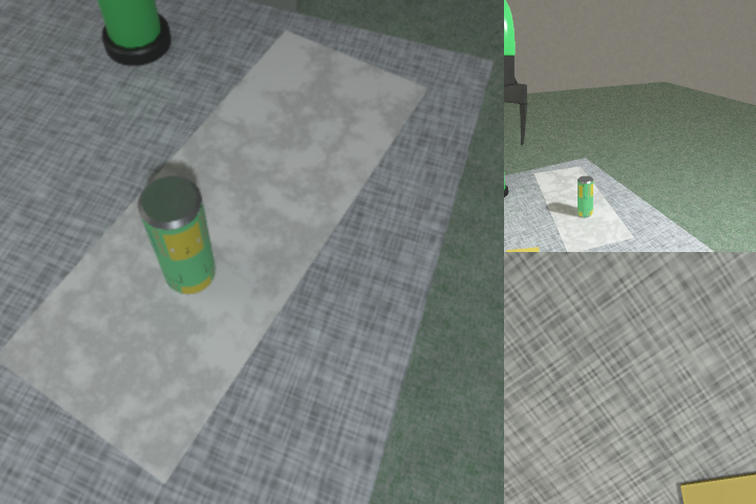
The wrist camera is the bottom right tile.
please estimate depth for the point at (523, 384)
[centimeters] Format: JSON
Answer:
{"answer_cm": 42}
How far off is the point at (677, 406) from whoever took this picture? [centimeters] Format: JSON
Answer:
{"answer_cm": 41}
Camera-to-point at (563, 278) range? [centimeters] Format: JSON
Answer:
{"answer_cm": 39}
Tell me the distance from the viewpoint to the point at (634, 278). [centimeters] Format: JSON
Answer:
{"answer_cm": 39}
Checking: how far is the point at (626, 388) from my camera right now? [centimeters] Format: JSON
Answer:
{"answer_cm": 41}
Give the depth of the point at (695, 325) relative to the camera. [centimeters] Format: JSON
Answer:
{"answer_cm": 39}
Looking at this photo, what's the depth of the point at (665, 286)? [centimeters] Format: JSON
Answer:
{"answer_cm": 39}
